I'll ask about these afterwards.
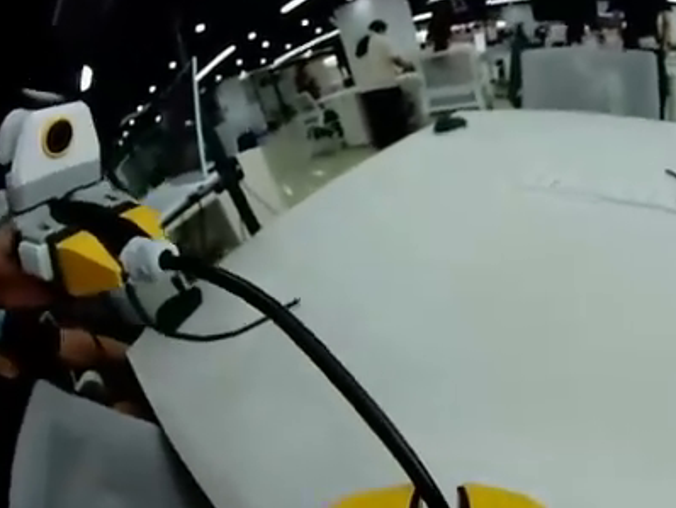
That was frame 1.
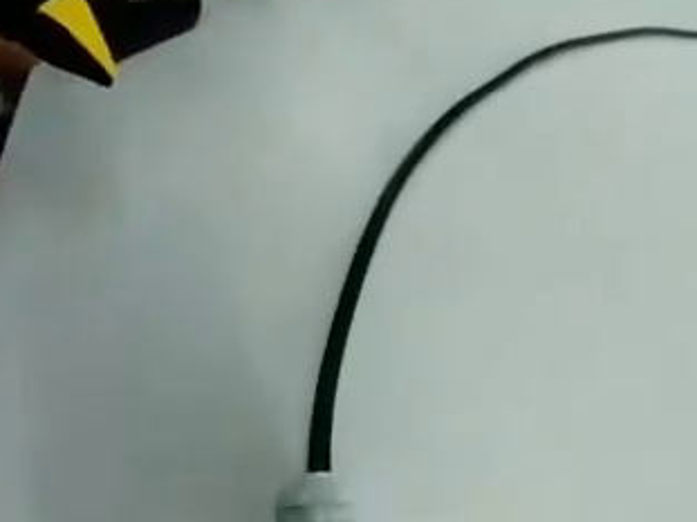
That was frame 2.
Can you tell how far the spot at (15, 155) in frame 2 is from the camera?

The depth is 10.5 inches.

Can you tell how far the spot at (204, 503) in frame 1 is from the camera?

Looks like 10.3 inches.

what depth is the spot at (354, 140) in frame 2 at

About 8.7 inches from the camera.

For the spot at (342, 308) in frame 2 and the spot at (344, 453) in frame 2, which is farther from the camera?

The spot at (342, 308) in frame 2 is more distant.

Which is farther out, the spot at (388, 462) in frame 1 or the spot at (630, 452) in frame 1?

It's the spot at (388, 462) in frame 1.

